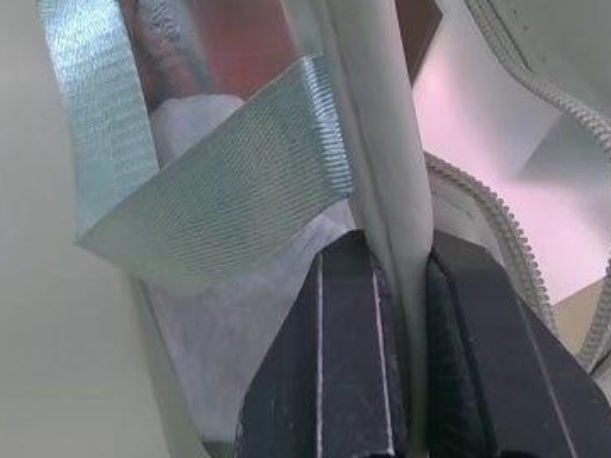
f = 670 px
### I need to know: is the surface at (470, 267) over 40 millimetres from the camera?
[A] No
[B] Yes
B

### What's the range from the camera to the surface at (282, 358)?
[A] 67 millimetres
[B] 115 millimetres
A

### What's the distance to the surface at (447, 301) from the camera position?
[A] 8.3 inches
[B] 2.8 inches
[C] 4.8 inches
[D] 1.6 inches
B

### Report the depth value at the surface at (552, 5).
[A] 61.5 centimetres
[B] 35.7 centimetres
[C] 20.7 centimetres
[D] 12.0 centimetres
D

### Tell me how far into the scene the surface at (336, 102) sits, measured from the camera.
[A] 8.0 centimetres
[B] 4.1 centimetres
A

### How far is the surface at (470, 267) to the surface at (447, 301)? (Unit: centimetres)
0.6 centimetres

